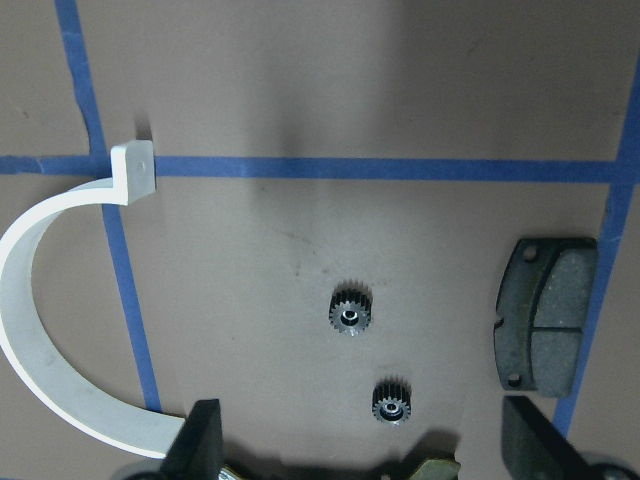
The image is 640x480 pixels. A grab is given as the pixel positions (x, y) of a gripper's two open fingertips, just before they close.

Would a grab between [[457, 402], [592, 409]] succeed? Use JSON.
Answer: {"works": false, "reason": "misses"}

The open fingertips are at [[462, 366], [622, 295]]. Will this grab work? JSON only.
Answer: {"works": true}

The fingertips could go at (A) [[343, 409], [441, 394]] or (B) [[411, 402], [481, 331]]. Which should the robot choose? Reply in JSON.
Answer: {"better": "A", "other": "finger_hits_object"}

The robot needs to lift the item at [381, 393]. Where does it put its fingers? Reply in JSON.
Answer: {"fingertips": [[353, 400], [428, 400]]}

